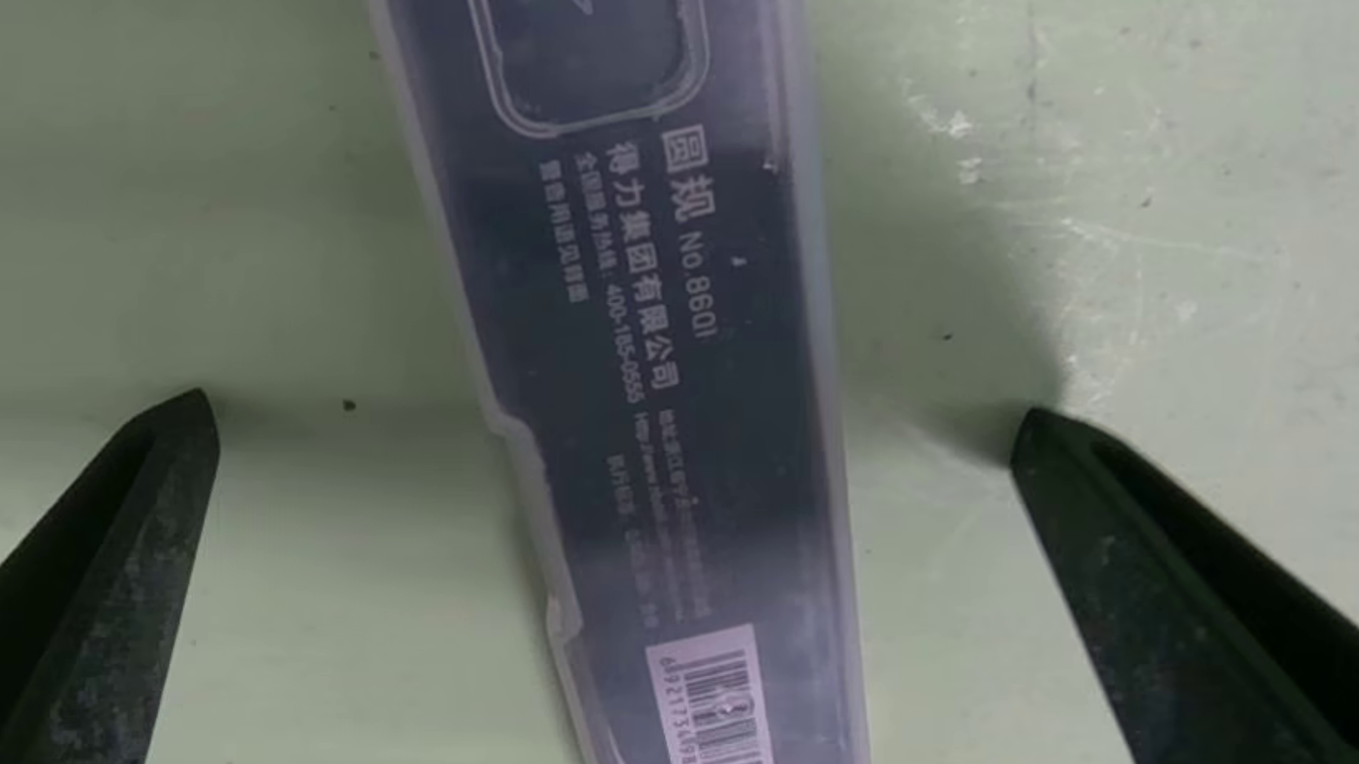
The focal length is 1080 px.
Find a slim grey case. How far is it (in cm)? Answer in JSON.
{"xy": [662, 416], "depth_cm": 11.0}
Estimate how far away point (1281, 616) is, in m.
0.087
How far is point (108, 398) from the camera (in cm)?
12.5
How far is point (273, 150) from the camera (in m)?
0.110
